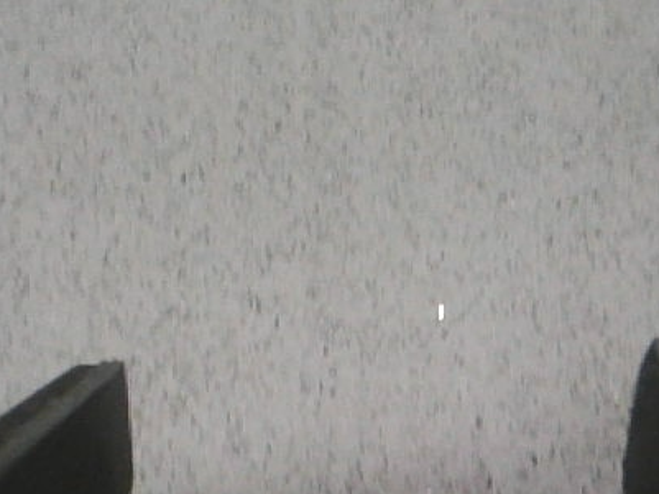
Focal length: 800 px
Relative to the camera, pixel (518, 164) sits at a depth of 316 mm.
The additional distance from the camera to pixel (539, 36), beyond pixel (594, 443), is 102 mm.
The Euclidean distance from pixel (646, 228) to pixel (314, 232) measures 126 mm.
distance from pixel (518, 164) to pixel (543, 64) is roughly 60 mm
Of pixel (199, 338) and pixel (543, 64), the shallower in depth is pixel (199, 338).
A string stretched from pixel (594, 443) to pixel (539, 36) would measure 188 mm.
Seen from the camera, pixel (314, 232) lies at a depth of 298 mm.
